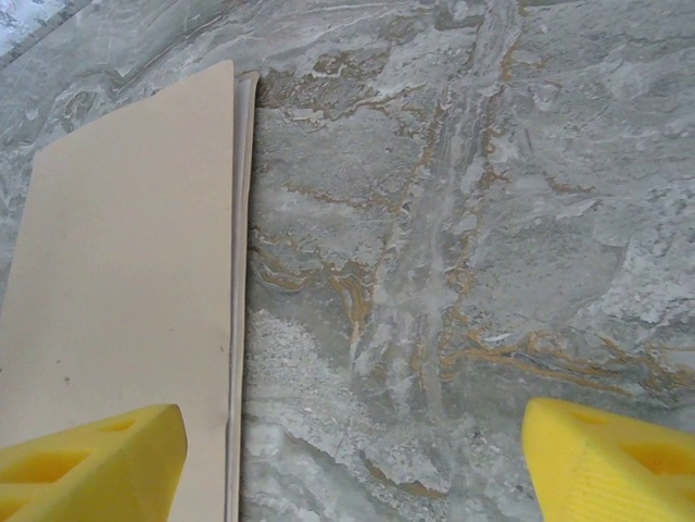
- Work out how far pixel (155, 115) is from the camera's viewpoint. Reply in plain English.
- 32.0 cm or so.
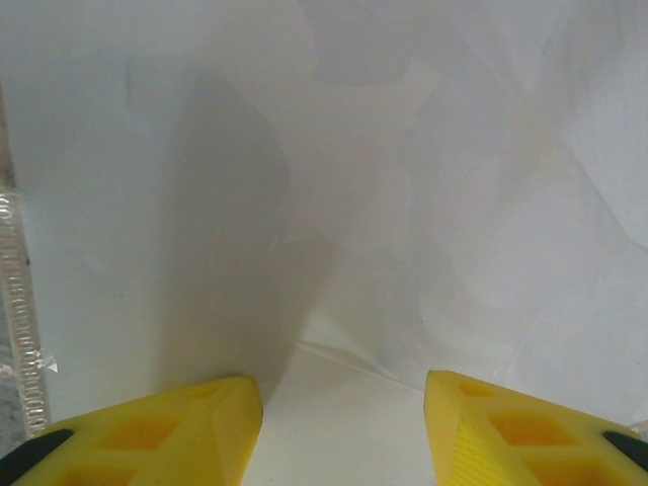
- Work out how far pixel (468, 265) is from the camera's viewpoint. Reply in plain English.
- 10.4 cm or so.
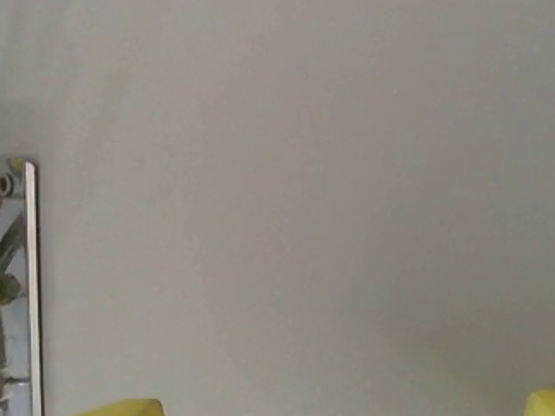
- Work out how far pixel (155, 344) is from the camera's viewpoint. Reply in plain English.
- 14.6 cm or so.
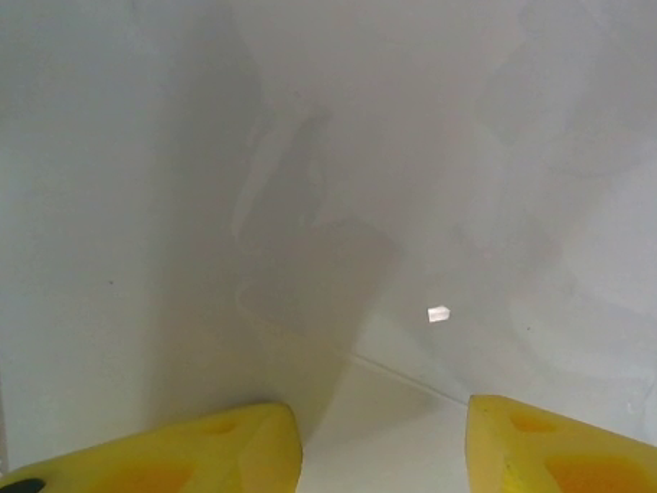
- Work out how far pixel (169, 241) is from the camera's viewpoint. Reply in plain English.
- 8.0 cm or so.
